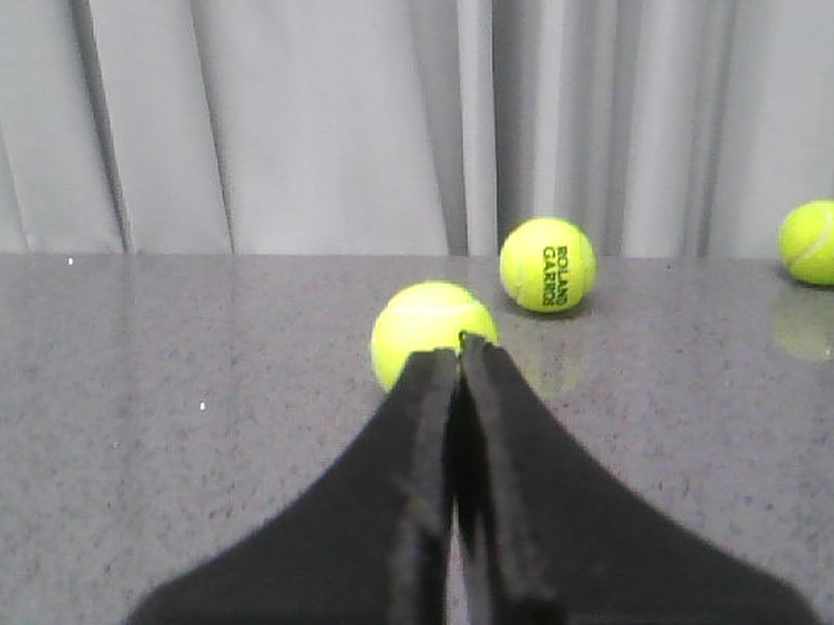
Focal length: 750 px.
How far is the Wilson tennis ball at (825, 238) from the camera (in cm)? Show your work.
Physical span ≈ 6.4 cm
Endpoints: (825, 201), (825, 284)
Span in the image = 284 - 201 = 83 px
Depth = focal length × physical span / span in the image = 750 × 6.4 / 83 = 57.8 cm
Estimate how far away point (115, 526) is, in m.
0.318
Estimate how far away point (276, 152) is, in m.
0.659
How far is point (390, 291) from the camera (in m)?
0.592
